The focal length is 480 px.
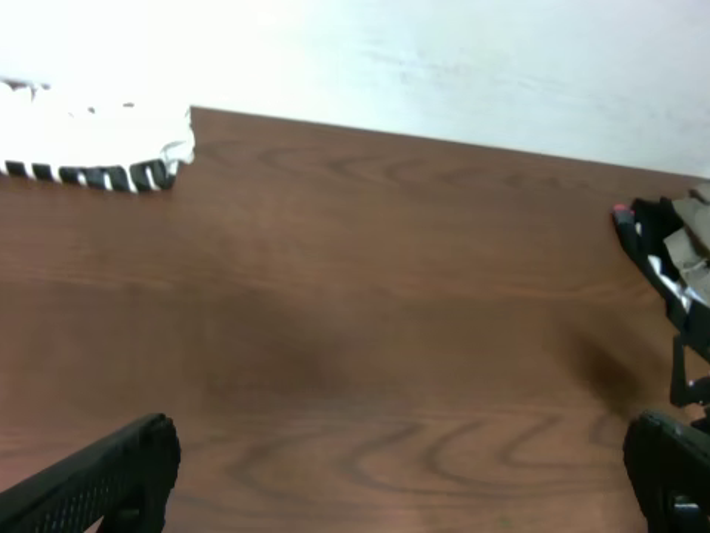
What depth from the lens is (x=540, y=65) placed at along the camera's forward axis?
0.777 m

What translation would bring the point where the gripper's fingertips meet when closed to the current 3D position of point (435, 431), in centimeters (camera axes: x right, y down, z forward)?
(8.9, 16.4, 47.5)

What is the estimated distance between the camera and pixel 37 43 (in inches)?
28.23

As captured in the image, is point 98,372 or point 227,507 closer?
point 227,507

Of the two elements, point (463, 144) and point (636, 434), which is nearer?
point (636, 434)

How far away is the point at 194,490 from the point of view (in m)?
0.490

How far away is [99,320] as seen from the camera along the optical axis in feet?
1.879

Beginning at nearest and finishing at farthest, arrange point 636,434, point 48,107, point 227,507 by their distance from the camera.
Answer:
1. point 636,434
2. point 227,507
3. point 48,107

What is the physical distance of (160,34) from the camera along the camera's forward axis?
712mm

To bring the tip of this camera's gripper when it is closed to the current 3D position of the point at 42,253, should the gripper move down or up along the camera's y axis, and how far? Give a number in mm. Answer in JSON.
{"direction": "up", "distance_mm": 49}

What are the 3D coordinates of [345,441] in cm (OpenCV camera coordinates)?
(-0.9, 19.7, 54.4)

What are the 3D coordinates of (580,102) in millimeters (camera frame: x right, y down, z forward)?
(414, -300, 841)

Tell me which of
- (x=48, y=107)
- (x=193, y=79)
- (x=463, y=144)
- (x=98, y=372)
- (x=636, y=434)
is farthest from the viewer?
(x=463, y=144)

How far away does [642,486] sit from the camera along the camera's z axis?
0.085 metres

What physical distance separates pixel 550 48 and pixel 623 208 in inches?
12.68

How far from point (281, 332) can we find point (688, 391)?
0.453 metres

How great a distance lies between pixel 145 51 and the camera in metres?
0.729

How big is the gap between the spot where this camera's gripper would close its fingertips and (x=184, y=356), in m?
0.517

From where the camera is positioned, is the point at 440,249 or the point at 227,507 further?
the point at 440,249

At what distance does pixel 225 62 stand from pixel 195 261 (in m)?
0.322

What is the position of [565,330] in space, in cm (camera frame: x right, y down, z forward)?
(31.8, 9.7, 69.5)

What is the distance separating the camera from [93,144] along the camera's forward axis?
2.209 feet

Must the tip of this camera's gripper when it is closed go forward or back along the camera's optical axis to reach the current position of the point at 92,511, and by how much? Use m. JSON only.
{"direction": "back", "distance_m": 0.020}

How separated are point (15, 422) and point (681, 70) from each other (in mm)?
1080

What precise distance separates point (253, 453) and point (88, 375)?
0.194 m

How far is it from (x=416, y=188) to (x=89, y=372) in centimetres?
52.9

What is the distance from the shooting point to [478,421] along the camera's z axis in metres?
0.587
